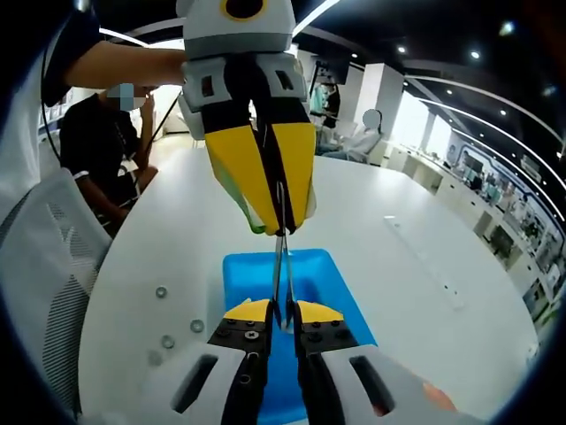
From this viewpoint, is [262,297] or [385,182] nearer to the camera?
[262,297]

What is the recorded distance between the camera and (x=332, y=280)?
0.197 m

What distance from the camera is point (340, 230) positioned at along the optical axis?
0.349 m

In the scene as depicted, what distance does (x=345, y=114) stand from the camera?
3.654 m

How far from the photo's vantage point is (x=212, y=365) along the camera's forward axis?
0.153ft

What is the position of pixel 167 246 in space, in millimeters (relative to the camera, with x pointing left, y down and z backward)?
(176, 45, -238)

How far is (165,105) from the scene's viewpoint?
2880 mm

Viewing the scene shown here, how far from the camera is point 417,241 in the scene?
0.369m

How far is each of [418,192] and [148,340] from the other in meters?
0.992

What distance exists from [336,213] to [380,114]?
1.976 meters

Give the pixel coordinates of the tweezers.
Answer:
(281, 266)

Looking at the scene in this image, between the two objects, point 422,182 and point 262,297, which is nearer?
point 262,297

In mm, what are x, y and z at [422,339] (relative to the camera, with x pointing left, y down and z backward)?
(-193, 173, -166)

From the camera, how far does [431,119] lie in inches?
139.77

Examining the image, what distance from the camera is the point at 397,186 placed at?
68.5cm

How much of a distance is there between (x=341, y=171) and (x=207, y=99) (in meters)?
0.651

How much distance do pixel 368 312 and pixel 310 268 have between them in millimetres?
101

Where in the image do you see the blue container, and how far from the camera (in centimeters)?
(332, 283), 19.7 centimeters

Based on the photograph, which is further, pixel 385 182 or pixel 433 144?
pixel 433 144
